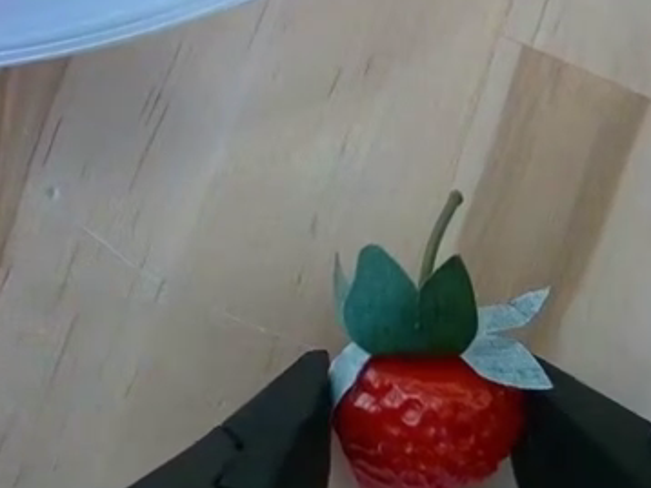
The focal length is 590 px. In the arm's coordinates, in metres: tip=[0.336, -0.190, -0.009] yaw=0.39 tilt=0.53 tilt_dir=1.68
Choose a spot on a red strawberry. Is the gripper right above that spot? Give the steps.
Red strawberry: at (430, 423)
Spot straight below the gripper: (430, 383)
Error right in the picture ≈ -0.006 m
Error up in the picture ≈ -0.006 m
Picture right, in the arm's axes = (cos(yaw), sin(yaw)) = (cos(0.39), sin(0.39)) = (0.925, 0.380)
Picture up, in the arm's axes = (-sin(yaw), cos(yaw)) = (-0.380, 0.925)
Move = error right × picture right + error up × picture up = -0.006 × (0.925, 0.380) + (-0.006) × (-0.380, 0.925) = (-0.003, -0.008) m
Target = tip + move = (0.336, -0.190) + (-0.003, -0.008) = (0.333, -0.198) m
Distance to move = √((-0.003)² + (-0.008)²) = 0.009 m
Lined up (within 0.02 m)? 0.009 < 0.02, so yes
